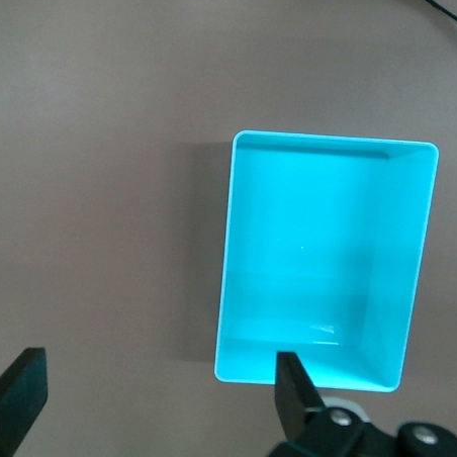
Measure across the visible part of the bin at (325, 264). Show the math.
Physical size ≈ 25.3 cm
Opposite edges: (224, 254), (419, 270)
Size in pixels = √((419 - 224)² + (270 - 254)²) = 196 px
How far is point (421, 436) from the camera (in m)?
0.094
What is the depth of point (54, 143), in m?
0.557
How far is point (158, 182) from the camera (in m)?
0.564
